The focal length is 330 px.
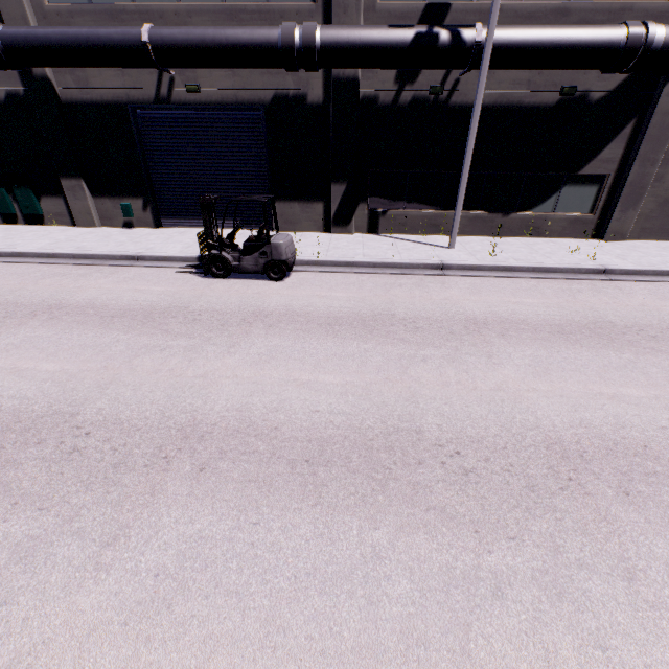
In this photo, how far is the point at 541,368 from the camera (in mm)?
6078

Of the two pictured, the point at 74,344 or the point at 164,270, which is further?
the point at 164,270

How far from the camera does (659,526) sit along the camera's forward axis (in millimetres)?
3551

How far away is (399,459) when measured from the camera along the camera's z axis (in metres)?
4.27

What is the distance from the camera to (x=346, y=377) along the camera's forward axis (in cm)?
576

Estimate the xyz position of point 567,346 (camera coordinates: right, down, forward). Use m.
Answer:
(4.71, 0.24, 6.77)

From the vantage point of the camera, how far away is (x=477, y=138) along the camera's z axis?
1227cm

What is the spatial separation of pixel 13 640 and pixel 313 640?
94.4 inches

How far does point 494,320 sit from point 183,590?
7.43 metres

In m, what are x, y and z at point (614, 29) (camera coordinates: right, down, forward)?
(8.07, -8.80, 9.66)

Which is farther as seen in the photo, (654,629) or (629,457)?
(629,457)

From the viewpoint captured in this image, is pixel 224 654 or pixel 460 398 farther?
pixel 460 398

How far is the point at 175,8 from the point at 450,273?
12472 millimetres

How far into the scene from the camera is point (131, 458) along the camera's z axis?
4.23 metres

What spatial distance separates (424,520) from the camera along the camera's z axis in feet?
11.7

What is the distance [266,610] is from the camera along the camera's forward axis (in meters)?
2.86

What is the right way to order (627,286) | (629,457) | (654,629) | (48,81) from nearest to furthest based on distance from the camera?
(654,629), (629,457), (627,286), (48,81)

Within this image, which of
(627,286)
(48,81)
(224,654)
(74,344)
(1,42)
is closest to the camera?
(224,654)

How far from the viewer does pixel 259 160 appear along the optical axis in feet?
43.5

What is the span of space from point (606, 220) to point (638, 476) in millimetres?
13228

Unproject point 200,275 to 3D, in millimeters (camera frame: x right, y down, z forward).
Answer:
(-4088, -1797, 10180)

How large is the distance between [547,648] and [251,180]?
49.1ft

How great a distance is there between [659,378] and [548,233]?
9.83 meters
